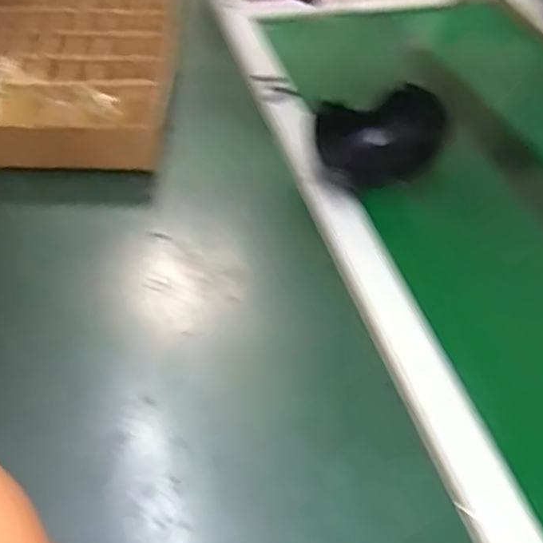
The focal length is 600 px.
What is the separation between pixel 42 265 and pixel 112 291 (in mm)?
80

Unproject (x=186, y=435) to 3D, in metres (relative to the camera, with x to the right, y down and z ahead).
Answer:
(-0.063, 0.122, 0.433)

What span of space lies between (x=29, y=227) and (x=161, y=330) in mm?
188

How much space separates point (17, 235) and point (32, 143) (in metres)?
0.100

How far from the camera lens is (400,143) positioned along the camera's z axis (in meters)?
0.588

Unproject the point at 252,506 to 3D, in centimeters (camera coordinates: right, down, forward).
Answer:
(-1.4, 16.3, 40.9)

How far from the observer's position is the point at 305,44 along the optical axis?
0.965m

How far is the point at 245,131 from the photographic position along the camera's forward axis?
2.328ft

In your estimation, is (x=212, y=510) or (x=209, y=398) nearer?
(x=212, y=510)

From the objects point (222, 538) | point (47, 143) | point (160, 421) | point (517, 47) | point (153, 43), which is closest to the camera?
point (222, 538)

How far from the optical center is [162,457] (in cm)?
41.6

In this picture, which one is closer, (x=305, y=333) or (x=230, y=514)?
(x=230, y=514)

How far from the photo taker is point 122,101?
589mm

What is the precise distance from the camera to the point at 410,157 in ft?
1.913

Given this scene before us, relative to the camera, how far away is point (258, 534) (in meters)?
0.395

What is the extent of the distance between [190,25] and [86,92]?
189 mm

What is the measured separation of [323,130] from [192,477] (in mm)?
342

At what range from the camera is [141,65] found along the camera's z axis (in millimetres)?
643

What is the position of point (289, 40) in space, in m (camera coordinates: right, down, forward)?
(0.024, -0.353, 0.946)

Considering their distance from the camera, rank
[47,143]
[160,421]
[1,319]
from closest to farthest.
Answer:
[160,421]
[1,319]
[47,143]

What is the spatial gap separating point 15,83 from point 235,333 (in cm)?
36.2

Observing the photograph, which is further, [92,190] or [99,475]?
[92,190]

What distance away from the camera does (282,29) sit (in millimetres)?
934
